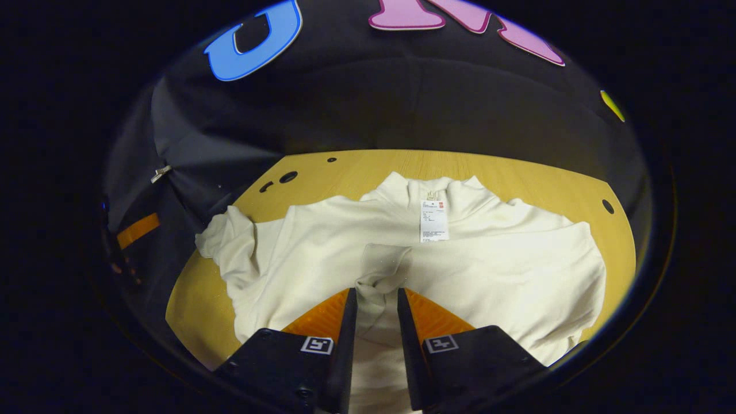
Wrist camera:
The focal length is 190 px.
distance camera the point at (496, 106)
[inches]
9.2 in, roughly.
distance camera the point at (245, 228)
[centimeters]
The camera is 29.2 cm from the point at (245, 228).
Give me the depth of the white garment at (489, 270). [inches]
About 6.8 in from the camera.
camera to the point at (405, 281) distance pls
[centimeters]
The camera is 19.3 cm from the point at (405, 281).
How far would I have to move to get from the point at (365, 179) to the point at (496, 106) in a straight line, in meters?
Best guess: 0.327 m.
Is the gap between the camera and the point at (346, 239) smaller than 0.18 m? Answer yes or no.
no
